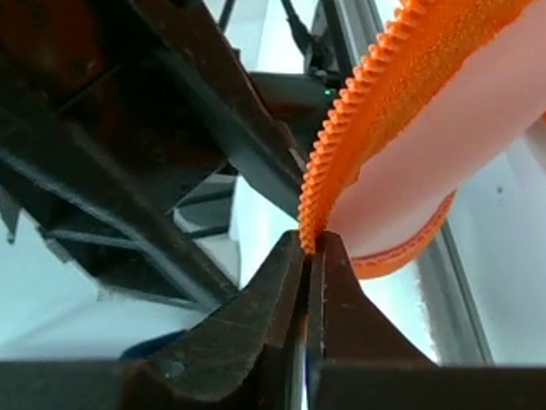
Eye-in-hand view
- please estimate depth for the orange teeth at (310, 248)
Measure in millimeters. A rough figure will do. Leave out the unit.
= 131
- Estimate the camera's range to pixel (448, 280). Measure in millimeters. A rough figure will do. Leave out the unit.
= 293
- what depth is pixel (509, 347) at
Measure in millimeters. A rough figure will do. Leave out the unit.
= 239
